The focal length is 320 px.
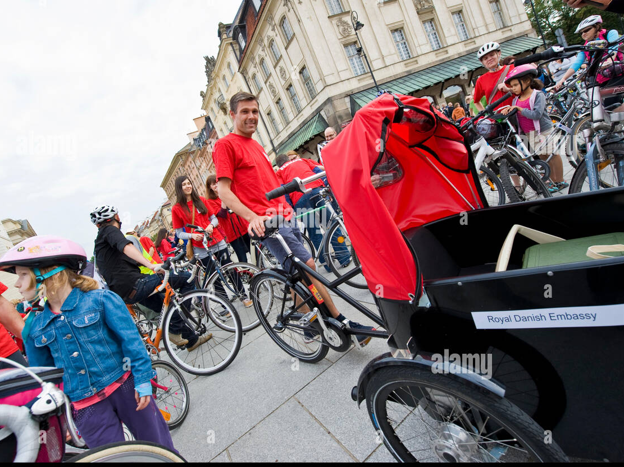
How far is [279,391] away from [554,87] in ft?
16.9

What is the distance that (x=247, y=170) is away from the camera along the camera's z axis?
2930mm

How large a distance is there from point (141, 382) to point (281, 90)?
25.0 meters

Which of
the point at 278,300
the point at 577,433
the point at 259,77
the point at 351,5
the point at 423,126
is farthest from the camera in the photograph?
the point at 259,77

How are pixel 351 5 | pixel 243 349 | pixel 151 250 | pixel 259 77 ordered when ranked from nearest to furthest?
pixel 243 349 < pixel 151 250 < pixel 351 5 < pixel 259 77

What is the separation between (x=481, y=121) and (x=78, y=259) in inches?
175

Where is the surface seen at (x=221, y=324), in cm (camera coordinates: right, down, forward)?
(-103, 103, 359)

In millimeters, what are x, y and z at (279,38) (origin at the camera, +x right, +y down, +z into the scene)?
(-2199, -12816, 21710)

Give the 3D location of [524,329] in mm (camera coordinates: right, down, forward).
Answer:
(690, 317, 1083)

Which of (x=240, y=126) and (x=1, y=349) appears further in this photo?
(x=240, y=126)

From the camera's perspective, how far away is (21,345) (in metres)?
2.89

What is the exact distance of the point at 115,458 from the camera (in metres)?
1.03

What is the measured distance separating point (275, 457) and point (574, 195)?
7.06 ft

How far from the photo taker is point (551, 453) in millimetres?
1081

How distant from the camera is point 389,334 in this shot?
1609 millimetres

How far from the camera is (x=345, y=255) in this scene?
4721 mm

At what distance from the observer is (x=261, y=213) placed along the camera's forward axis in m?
2.94

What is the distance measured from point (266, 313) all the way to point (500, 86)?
383 cm

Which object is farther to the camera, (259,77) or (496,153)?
(259,77)

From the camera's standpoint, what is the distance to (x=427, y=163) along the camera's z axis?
78.5 inches

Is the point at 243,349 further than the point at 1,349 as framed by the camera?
Yes

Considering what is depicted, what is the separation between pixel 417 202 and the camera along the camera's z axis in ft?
6.66

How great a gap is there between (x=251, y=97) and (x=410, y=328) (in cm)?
242
